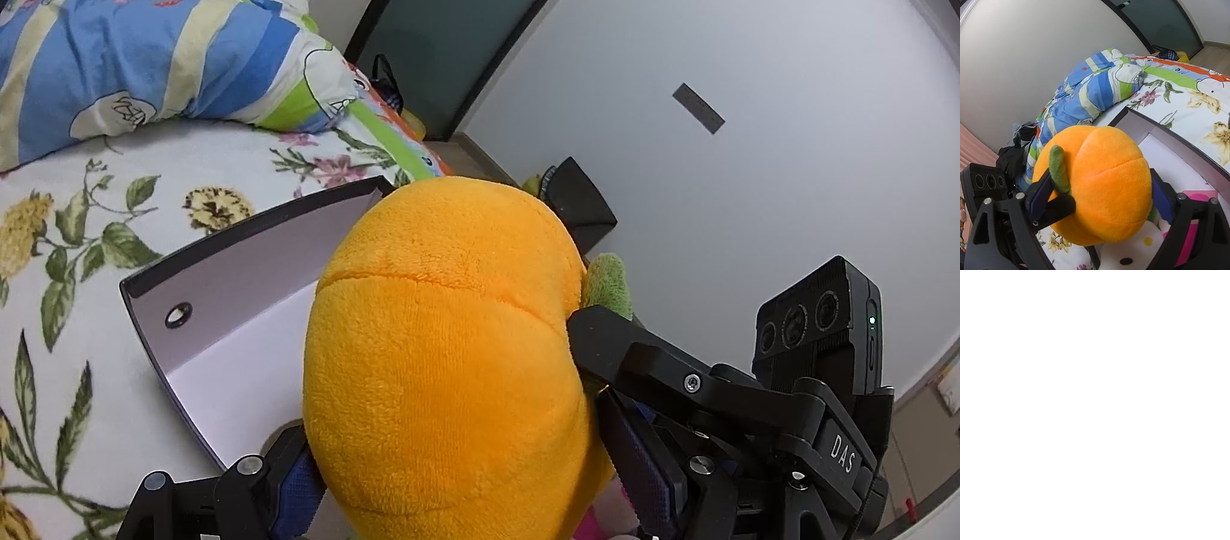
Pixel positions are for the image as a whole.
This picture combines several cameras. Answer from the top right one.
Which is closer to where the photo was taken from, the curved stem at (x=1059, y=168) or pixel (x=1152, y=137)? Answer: The curved stem at (x=1059, y=168) is closest.
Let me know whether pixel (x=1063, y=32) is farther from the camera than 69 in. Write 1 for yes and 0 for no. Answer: 0
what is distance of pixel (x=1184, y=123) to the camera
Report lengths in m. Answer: It's 0.249 m away.
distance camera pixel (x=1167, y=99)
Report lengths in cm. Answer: I'd say 33.0 cm.
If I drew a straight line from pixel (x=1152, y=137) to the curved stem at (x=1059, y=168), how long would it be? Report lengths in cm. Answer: Around 27.2 cm, point to point.
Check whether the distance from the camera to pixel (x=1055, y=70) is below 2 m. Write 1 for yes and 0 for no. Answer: 1
